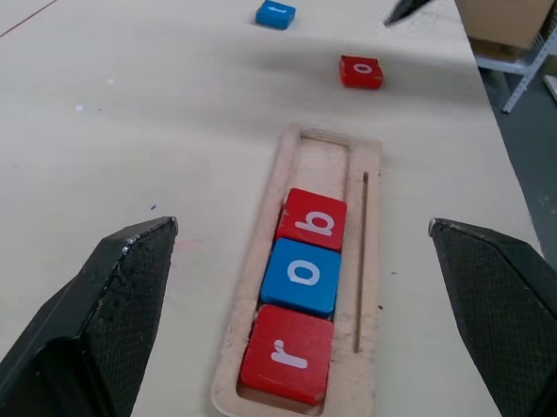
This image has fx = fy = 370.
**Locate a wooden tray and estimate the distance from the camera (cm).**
(367, 220), 20 centimetres

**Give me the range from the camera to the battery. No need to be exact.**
battery not found

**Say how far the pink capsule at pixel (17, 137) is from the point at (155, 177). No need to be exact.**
not visible

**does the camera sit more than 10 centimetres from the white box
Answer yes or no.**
no white box in view

